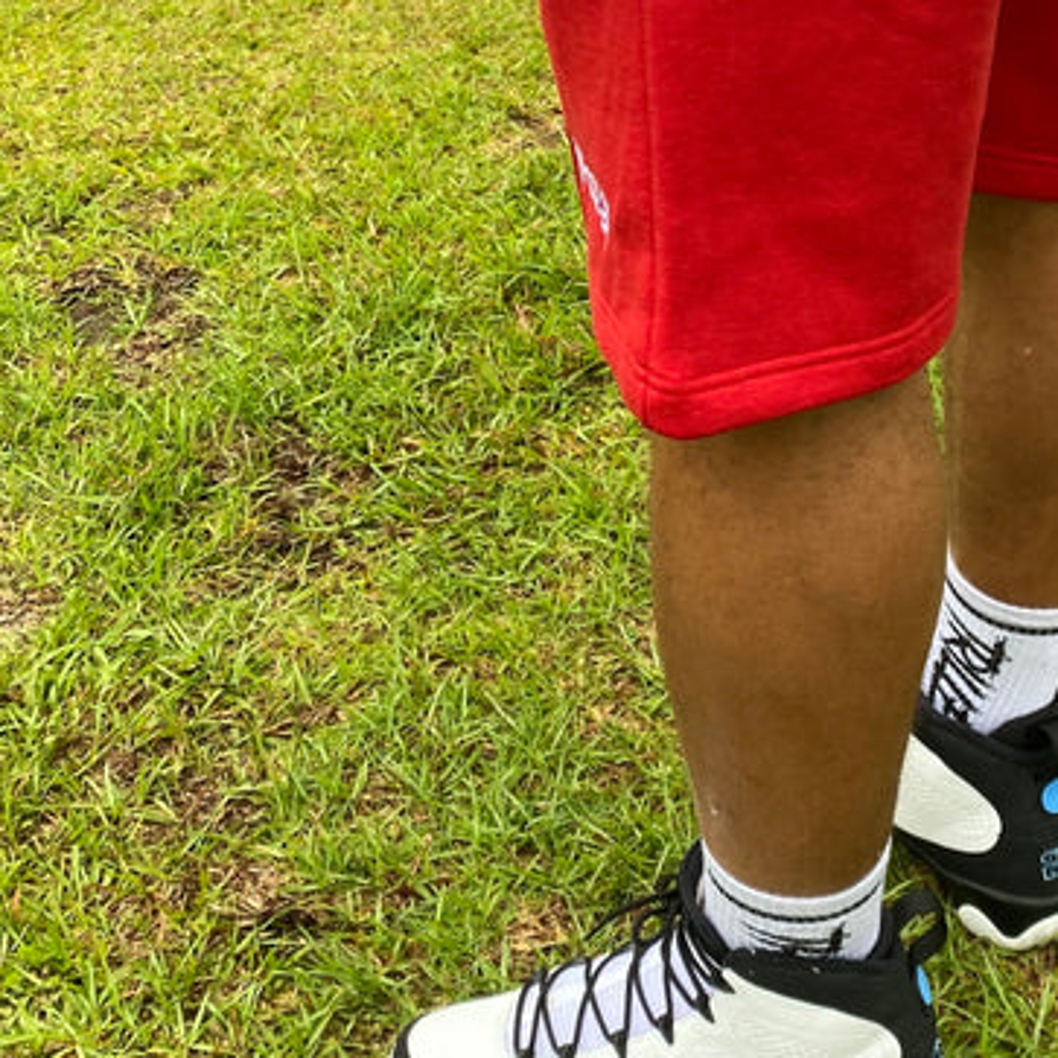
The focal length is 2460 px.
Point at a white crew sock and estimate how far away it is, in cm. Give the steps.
Pixel: (797, 913)
Edge pixels: (700, 904), (884, 919)
Span in pixels = sqrt((884 - 700)^2 + (919 - 904)^2) = 185 px
Real span: about 9.7 cm
Depth = focal length * real span / span in pixels = 2460 * 9.7 / 185 = 129.0 cm
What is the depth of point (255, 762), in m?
1.61
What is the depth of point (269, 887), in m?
1.52
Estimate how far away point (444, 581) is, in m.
1.78
